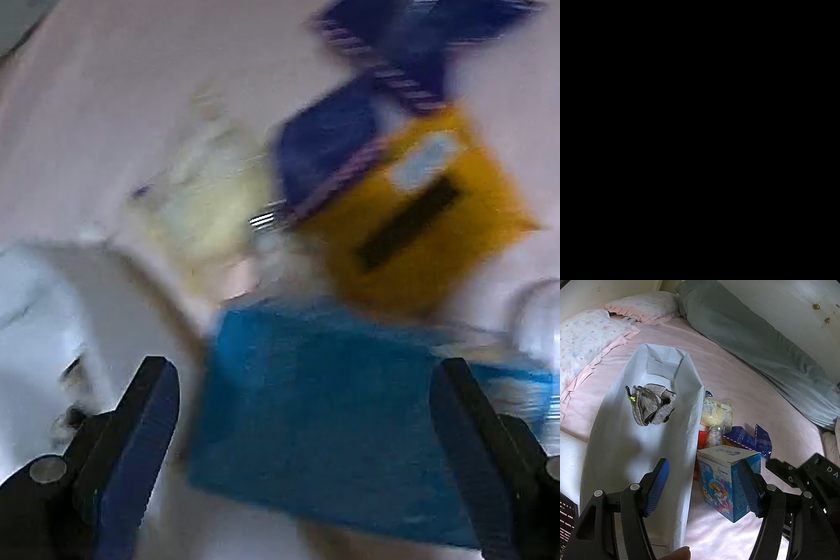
The actual distance between the yellow packet at [412, 204] and the blue box at [335, 434] is close to 110 millimetres.
Of the blue box at [335, 434] and the surface at [456, 140], the camera is farther from the surface at [456, 140].
Measured from the camera, the farther of the surface at [250, 60] and the yellow packet at [412, 204] is the surface at [250, 60].
The scene depth at the surface at [117, 299] is 263 millimetres.
